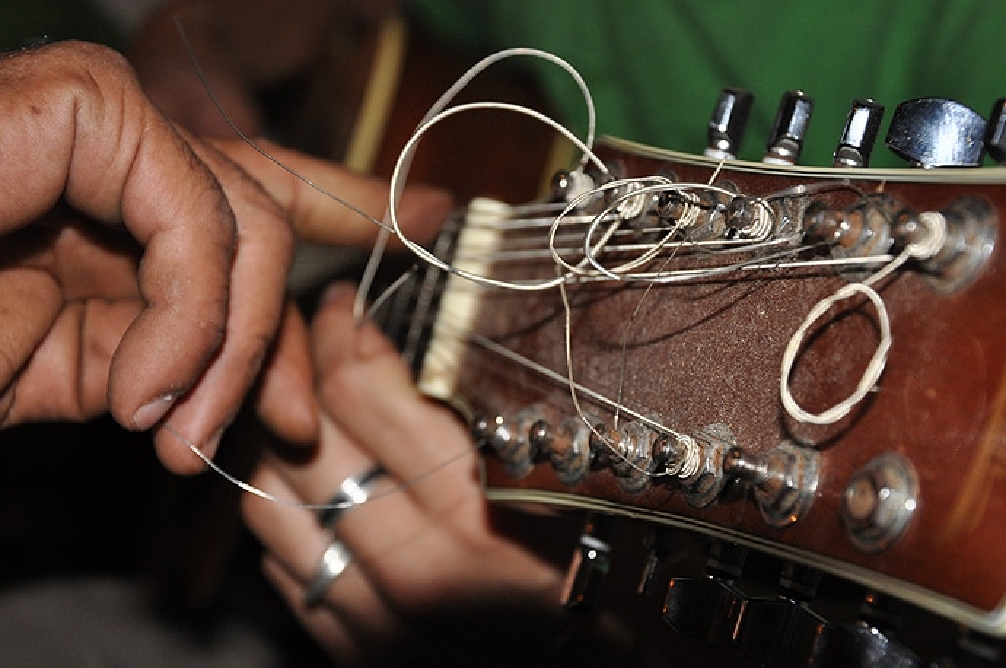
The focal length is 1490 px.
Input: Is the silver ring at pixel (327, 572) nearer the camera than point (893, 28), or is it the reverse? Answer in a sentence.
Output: Of the silver ring at pixel (327, 572) and point (893, 28), the lower depth value goes to point (893, 28).
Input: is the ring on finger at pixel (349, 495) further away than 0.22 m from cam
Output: Yes.
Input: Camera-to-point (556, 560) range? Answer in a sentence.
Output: Point (556, 560) has a depth from the camera of 0.396 m.
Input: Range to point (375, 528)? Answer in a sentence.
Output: The distance from the camera to point (375, 528) comes out to 0.407 m.
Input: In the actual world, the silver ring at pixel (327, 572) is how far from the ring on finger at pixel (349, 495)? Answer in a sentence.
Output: The distance from the silver ring at pixel (327, 572) to the ring on finger at pixel (349, 495) is 0.039 m.
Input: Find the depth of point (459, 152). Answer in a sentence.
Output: Point (459, 152) lies at roughly 0.451 m from the camera.
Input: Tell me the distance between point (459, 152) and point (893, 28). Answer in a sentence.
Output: The direct distance between point (459, 152) and point (893, 28) works out to 0.143 m.
